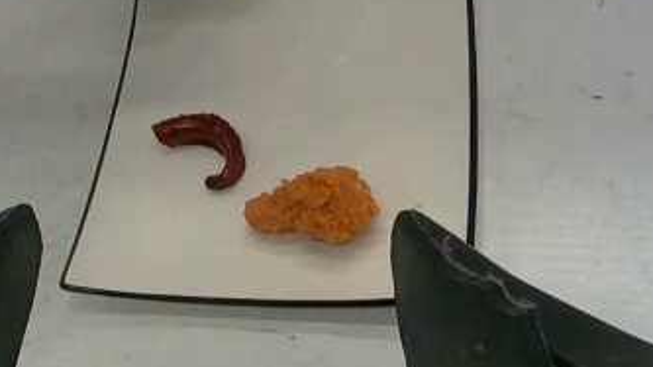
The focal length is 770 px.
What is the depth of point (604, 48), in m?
0.416
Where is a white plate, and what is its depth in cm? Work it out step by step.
Position in the image: (334, 69)
Opposite edges: (110, 125), (473, 125)
Span in the image = 473 − 110 = 363 px
Real span ≈ 21.4 cm
Depth = focal length × real span / span in the image = 770 × 21.4 / 363 = 45.4 cm
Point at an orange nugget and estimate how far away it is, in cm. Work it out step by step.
Position in the image: (330, 207)
Opposite edges: (312, 171), (312, 238)
Span in the image = 238 − 171 = 67 px
Real span ≈ 3.2 cm
Depth = focal length × real span / span in the image = 770 × 3.2 / 67 = 36.8 cm
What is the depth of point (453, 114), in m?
0.407
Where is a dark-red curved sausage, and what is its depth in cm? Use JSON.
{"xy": [212, 130], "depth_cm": 43.9}
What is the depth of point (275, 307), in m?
0.396
